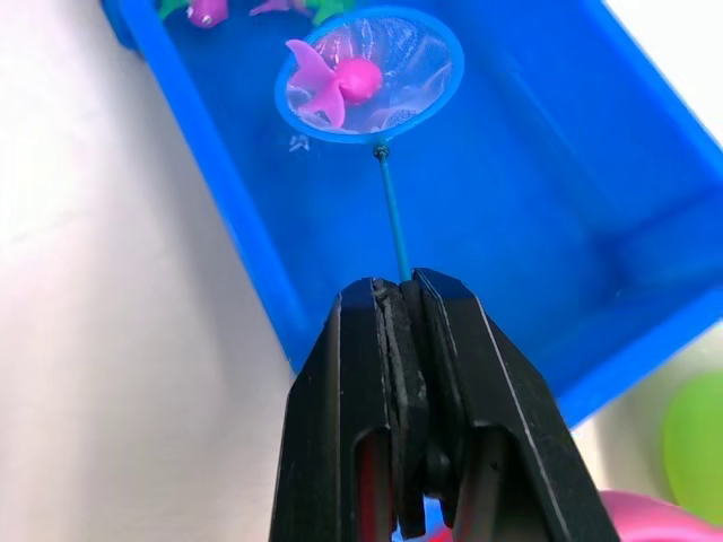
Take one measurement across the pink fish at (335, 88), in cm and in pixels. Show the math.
Real size ≈ 3.2 cm
Edges: (292, 77), (370, 98)
Size in pixels = √((370 - 292)² + (98 - 77)²) = 81 px
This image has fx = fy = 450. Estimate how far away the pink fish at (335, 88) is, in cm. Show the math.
Distance = focal length × real size / size in pixels = 450 × 3.2 / 81 = 17.8 cm
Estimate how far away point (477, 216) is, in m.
0.202
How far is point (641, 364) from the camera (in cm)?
13.3
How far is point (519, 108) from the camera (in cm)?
22.2
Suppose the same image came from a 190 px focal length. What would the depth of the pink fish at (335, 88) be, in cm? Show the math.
Distance = focal length × real size / size in pixels = 190 × 3.2 / 81 = 7.5 cm
